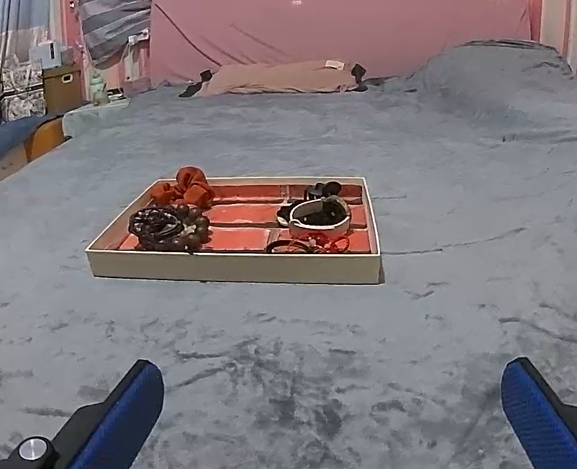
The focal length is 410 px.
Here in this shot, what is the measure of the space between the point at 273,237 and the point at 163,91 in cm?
151.2

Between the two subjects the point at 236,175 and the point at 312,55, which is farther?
the point at 312,55

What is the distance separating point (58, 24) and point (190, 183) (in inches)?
87.84

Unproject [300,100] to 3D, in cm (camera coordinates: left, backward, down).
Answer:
(-3.7, -140.5, -47.3)

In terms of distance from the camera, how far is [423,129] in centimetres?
102.7

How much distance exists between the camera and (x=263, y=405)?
28.0 centimetres

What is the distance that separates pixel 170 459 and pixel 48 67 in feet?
7.74

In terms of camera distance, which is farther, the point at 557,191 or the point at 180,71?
the point at 180,71

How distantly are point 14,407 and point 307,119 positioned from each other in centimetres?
100.9

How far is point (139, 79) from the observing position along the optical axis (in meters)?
2.03

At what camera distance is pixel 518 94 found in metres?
0.97

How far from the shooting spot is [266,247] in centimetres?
49.4

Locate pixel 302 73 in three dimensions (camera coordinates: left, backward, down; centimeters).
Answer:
(-5.3, -178.5, -73.6)

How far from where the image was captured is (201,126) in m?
1.11

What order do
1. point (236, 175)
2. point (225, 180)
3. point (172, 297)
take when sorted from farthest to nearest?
point (236, 175)
point (225, 180)
point (172, 297)

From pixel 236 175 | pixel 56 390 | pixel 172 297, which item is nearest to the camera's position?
pixel 56 390

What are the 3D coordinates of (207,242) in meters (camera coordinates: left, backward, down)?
(0.101, -0.511, 0.010)

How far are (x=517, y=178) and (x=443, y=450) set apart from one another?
572 mm

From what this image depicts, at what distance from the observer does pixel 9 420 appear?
256 millimetres

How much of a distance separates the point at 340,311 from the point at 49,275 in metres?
0.36

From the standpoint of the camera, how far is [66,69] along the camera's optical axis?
1992 millimetres

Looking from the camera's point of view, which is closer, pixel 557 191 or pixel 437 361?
pixel 437 361

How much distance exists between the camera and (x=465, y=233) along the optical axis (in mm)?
505
